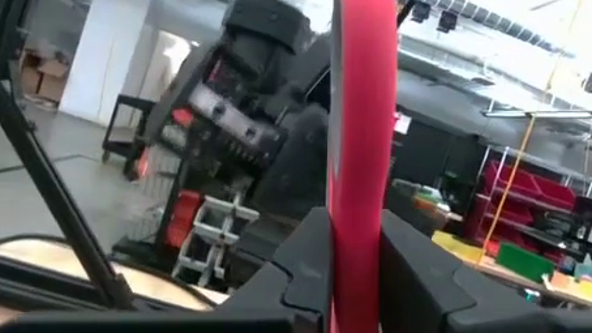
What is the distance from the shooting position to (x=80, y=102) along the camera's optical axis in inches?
188.08

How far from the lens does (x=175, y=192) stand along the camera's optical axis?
2.474m

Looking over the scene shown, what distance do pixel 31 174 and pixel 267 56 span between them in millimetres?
332

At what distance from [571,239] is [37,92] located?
5667 mm

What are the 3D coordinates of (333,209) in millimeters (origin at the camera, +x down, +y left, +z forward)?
(9, -8, 86)

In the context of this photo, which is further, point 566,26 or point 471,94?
point 471,94

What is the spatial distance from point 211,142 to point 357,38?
0.497 ft

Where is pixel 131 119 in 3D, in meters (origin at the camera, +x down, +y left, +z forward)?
(-0.504, 1.759, 4.538)

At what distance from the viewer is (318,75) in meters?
0.264

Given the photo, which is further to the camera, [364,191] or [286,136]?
[286,136]

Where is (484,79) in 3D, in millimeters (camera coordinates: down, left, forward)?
(-972, -2094, 4590)

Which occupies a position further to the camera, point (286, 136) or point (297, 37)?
point (297, 37)

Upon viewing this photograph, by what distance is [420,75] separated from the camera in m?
4.625

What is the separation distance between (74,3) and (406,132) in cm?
387.2

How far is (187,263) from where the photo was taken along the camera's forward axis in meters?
2.215

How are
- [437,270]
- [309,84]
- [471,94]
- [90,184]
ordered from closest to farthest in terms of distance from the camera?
[437,270] < [309,84] < [90,184] < [471,94]

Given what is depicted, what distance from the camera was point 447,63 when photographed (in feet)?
15.025

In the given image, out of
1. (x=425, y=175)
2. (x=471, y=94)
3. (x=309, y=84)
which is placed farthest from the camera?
(x=471, y=94)

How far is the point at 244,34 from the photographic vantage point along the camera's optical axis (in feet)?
0.981

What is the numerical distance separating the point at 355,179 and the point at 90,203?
3430mm

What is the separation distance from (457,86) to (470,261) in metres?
3.059

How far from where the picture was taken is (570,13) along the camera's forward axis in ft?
12.356

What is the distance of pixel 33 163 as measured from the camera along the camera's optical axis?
46.8 cm
